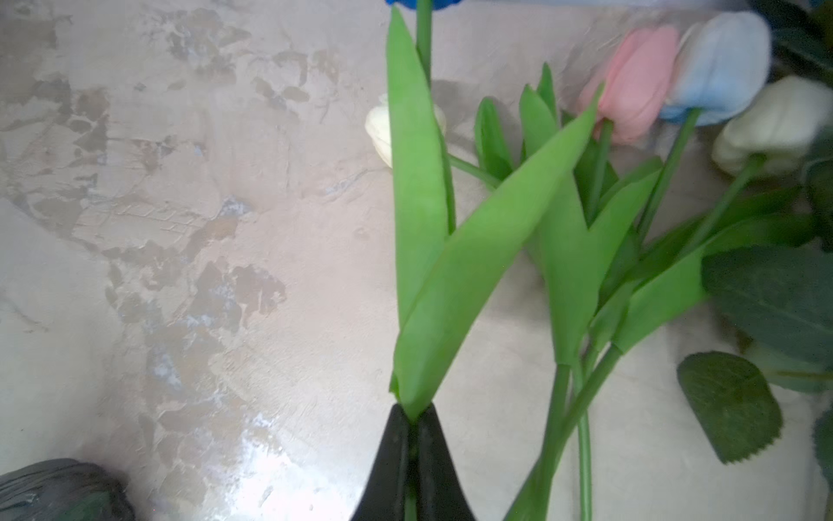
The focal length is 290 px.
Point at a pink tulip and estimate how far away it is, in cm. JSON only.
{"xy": [637, 71], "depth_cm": 12.3}
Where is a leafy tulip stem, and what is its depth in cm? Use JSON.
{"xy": [687, 129], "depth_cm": 13.5}
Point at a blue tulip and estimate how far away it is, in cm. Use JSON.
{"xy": [721, 67], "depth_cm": 12.4}
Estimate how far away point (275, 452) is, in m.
0.167
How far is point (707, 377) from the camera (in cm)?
12.3
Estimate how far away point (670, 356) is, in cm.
14.4
